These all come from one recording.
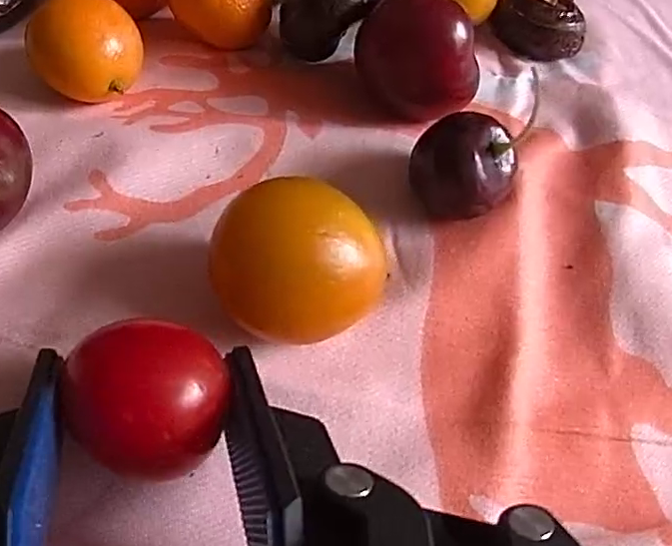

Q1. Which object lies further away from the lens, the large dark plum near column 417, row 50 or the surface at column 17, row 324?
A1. the large dark plum near column 417, row 50

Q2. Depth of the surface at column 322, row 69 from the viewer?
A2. approximately 0.201 m

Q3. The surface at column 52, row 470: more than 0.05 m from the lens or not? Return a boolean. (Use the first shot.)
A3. true

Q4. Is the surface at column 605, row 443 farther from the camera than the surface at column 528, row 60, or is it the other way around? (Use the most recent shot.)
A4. the surface at column 528, row 60

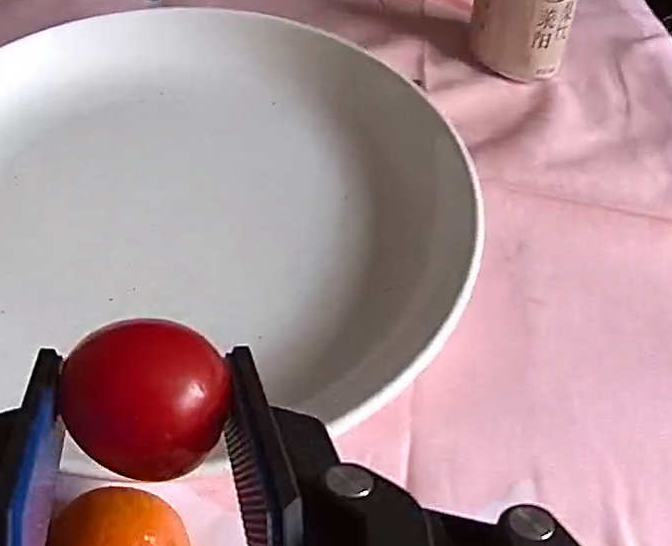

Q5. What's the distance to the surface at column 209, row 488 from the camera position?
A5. approximately 0.186 m

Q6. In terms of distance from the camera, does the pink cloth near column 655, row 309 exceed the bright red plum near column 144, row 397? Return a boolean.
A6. true

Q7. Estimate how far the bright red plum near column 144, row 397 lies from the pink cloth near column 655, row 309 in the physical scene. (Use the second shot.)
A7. approximately 0.237 m

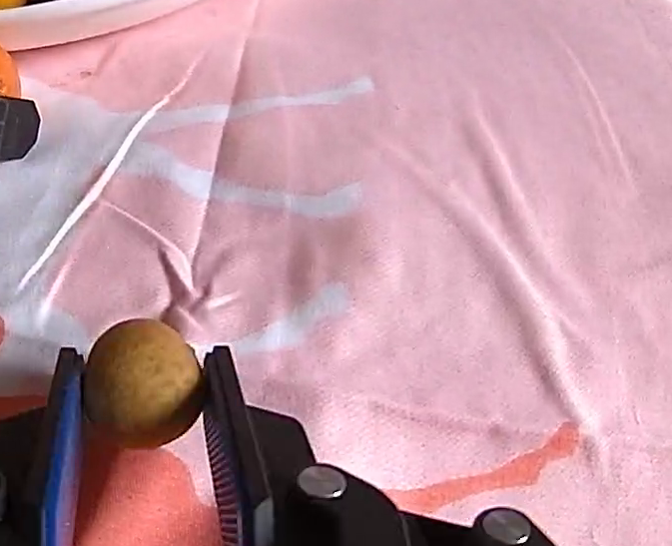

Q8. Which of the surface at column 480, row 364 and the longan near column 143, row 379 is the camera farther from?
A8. the surface at column 480, row 364

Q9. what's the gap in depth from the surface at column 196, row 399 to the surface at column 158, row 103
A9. approximately 0.078 m

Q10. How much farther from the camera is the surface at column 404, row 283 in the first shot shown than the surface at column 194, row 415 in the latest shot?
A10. 0.041 m

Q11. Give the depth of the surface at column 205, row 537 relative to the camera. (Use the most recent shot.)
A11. approximately 0.118 m

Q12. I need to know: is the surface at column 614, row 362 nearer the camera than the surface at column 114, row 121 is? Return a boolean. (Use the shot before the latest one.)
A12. true

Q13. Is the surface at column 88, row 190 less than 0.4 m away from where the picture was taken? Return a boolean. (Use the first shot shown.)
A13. true

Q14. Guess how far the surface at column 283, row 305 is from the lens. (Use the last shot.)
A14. approximately 0.153 m

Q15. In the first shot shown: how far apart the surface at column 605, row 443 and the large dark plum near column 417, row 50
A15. approximately 0.117 m

